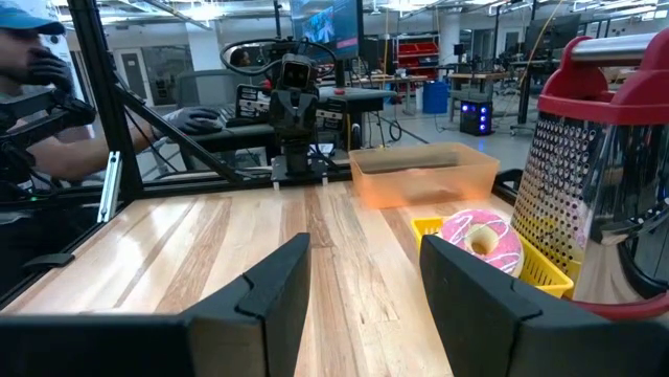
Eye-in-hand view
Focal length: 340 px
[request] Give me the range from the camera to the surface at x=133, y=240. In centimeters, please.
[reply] Around 55.0 cm.
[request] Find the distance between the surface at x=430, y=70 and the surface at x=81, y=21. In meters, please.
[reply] That's roughly 4.759 m.
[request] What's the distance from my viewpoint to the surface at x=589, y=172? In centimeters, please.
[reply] The depth is 30.3 cm.
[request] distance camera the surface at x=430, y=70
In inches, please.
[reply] I'd estimate 188.3 in.
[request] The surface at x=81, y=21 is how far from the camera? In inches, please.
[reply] I'd estimate 23.9 in.
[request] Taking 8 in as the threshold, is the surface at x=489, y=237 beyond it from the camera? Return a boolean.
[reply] true
